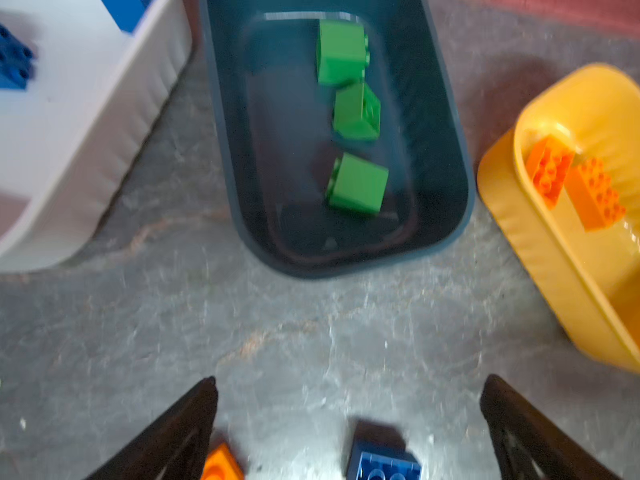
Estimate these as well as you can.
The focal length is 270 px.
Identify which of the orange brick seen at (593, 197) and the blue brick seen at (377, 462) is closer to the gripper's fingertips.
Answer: blue brick
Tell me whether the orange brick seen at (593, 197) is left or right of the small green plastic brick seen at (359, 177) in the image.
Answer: right
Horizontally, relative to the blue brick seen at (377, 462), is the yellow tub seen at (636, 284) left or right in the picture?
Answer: right
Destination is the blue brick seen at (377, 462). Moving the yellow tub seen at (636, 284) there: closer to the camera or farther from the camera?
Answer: closer
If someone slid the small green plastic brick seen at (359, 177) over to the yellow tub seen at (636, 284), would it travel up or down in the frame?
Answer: down
